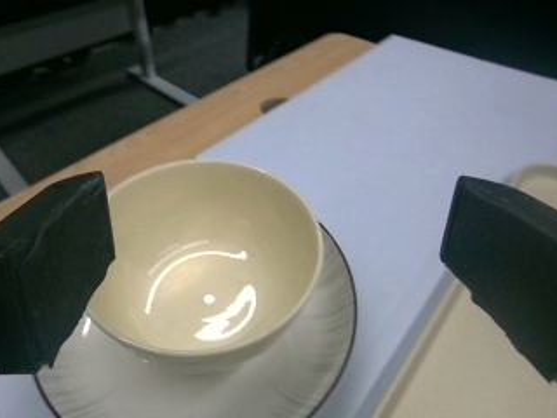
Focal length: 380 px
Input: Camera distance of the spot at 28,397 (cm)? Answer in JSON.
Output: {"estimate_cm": 19.4}
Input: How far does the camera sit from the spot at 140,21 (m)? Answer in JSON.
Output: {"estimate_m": 1.548}
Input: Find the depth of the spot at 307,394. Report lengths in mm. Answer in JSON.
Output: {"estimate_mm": 185}
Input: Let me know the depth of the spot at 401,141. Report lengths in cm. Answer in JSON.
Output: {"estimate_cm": 38.0}
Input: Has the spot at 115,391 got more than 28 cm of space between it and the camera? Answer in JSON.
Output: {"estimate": false}
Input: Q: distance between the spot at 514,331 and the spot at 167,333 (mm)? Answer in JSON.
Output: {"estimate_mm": 189}
